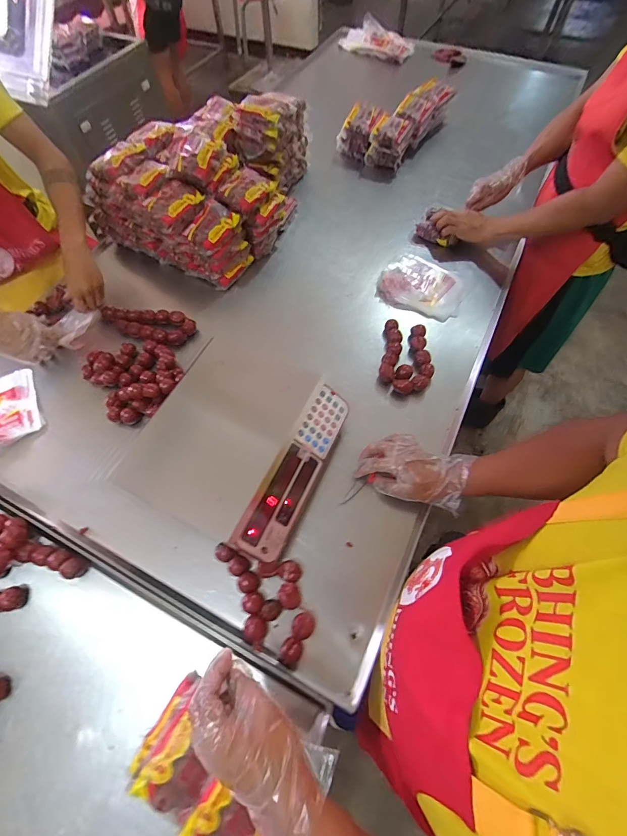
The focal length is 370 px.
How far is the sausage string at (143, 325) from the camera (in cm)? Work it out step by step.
Opposite edges: (103, 321), (196, 327)
Physical span ≈ 23.0 cm
Apparent span = √((196 − 103)² + (327 − 321)²) = 93 px
Distance = focal length × physical span ÷ apparent span = 370 × 23.0 ÷ 93 = 91.5 cm
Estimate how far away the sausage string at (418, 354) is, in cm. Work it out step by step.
Opposite edges: (397, 322), (398, 396)
Physical span ≈ 17.5 cm
Apparent span = √((398 − 397)² + (396 − 322)²) = 74 px
Distance = focal length × physical span ÷ apparent span = 370 × 17.5 ÷ 74 = 87.5 cm
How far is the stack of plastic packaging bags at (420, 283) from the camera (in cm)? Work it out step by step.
Opposite edges: (382, 270), (459, 304)
Physical span ≈ 23.0 cm
Apparent span = √((459 − 382)² + (304 − 270)²) = 84 px
Distance = focal length × physical span ÷ apparent span = 370 × 23.0 ÷ 84 = 101.3 cm
